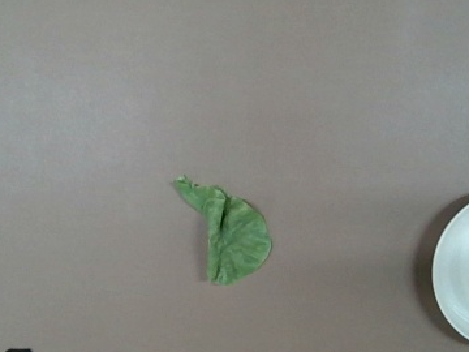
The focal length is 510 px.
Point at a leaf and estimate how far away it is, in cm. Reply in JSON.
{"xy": [239, 234], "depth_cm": 62.1}
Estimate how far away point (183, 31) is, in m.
0.611
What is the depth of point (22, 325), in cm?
63.7
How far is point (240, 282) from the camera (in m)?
0.629
